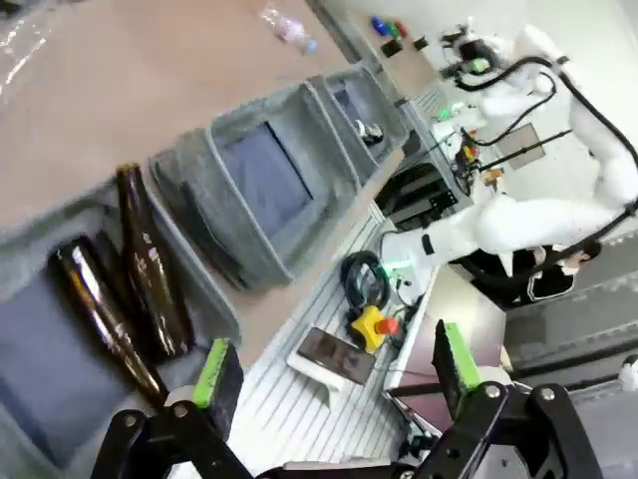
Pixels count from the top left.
Can you tell how far the Can basket located at (388,109) is from the camera (centimeters)?
Answer: 89.1
Can you tell if the spot at (579,337) is closer to the camera than the spot at (88,84)? Reply YES or NO.
Answer: NO
Which one is deeper in the image, the spot at (497,29) or the spot at (271,238)?
Answer: spot at (497,29)
I'd like to know which is nearer the camera: the spot at (424,436) or the spot at (373,41).
Answer: spot at (424,436)
How far does the spot at (387,372) lie from the point of view of this shot (centimeters)?
Answer: 87.9
Give an estimate of the distance between the spot at (88,84) and the Can basket located at (388,109). In centimeters, please.
Answer: 72.2
